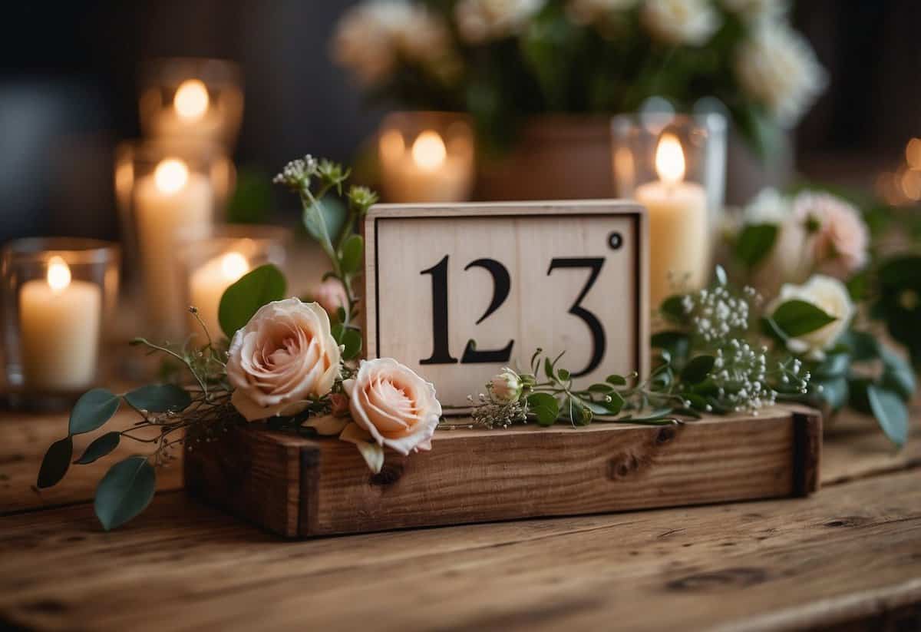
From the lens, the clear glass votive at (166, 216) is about 121.8 cm away.
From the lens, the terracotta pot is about 130.9 cm away.
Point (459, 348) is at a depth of 86.2 cm.
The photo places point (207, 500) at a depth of 86.5 cm.
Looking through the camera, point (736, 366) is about 89.4 cm away.
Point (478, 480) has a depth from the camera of 83.3 cm.
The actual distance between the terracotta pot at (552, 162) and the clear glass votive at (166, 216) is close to 31.3 cm.
